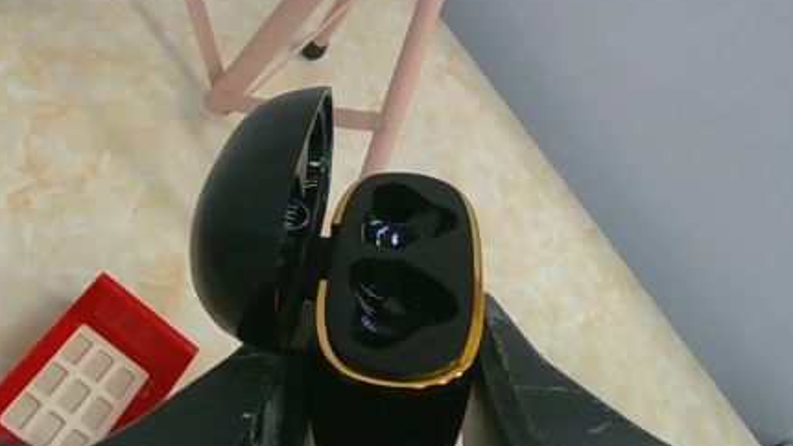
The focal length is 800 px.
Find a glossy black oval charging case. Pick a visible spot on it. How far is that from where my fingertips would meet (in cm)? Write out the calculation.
Where the fingertips would meet: at (389, 312), depth ~ 14.9 cm
Glossy black oval charging case: at (356, 299), depth ~ 11.0 cm
Ahead = object depth - fingertip depth = 11.0 - 14.9 = -3.9 cm
Right of the fingertips ~ -0.4 cm
Down from the fingertips ~ -0.7 cm
Straight-line distance = sqrt(ahead**2 + right**2 + down**2) = sqrt((-3.9)**2 + (-0.4)**2 + (-0.7)**2) = 4.0 cm
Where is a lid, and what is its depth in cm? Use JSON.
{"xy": [259, 212], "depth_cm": 9.8}
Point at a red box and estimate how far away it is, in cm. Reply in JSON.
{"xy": [118, 351], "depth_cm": 42.3}
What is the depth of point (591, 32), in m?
0.904
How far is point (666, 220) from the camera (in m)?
0.913
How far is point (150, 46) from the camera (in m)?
0.576
